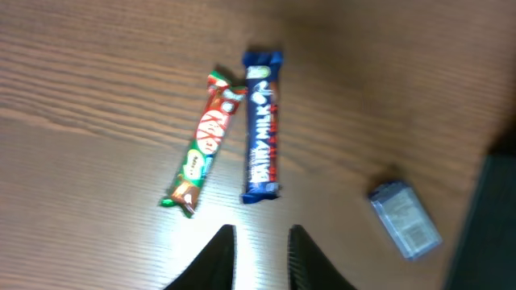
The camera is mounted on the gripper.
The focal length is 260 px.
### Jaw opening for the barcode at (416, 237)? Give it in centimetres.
Maybe 2.2 cm.

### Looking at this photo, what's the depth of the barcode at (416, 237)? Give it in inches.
Maybe 10.3 in.

